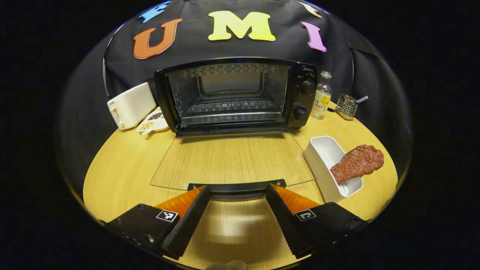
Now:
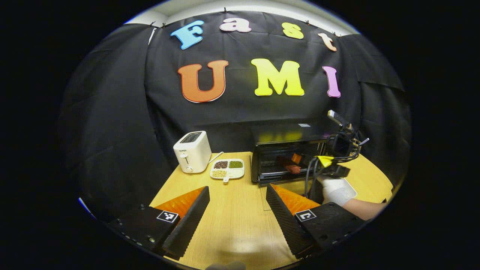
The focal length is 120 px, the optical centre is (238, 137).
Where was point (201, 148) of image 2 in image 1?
[129, 99]
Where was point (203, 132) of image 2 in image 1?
[143, 84]
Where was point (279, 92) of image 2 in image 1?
[240, 36]
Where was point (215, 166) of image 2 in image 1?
[149, 119]
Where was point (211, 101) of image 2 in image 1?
[158, 53]
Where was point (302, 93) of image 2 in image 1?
[272, 38]
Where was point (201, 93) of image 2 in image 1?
[150, 49]
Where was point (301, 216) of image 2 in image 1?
on the gripper
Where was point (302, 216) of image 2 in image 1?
on the gripper
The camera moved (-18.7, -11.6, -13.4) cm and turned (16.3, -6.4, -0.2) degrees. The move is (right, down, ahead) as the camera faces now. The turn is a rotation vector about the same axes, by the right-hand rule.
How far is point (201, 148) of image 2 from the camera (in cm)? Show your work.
Same point in image 1: (129, 99)
Lens distortion: too large to triangulate
Depth by eye ≈ 48.4 cm
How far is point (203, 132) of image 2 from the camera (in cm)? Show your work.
Same point in image 1: (143, 84)
Lens distortion: too large to triangulate
Depth by eye ≈ 58.0 cm
